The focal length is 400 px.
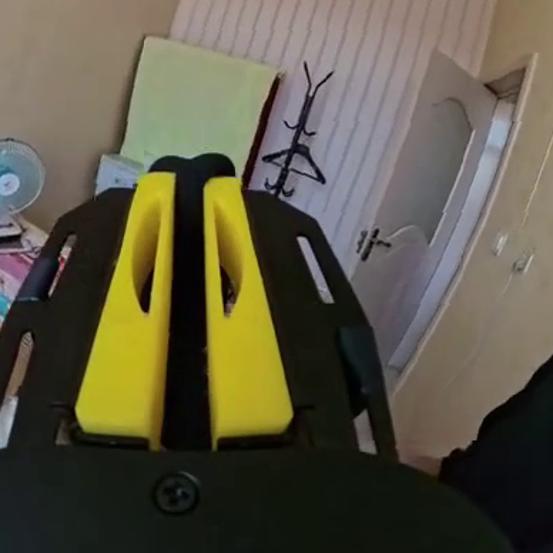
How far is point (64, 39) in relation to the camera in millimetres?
1704

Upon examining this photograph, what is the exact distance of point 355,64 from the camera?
2.556m

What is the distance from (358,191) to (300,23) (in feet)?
4.241

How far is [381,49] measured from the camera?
2498 millimetres

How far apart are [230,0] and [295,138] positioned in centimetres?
119.0

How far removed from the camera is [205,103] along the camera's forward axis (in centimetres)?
252.0

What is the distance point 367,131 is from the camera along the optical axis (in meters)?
2.696

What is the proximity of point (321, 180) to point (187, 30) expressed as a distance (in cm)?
155.2

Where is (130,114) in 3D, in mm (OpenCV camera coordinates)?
(-1052, -1160, 2611)

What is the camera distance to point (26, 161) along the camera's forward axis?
1.475 m

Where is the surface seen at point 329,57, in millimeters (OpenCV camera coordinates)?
(433, -1512, 2564)

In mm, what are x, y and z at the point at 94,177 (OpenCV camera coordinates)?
(-1315, -690, 2642)

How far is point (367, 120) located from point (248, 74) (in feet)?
2.942

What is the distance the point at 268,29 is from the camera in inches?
100.28

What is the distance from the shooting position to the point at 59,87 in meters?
1.857

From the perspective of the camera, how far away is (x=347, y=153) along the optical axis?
9.080 feet
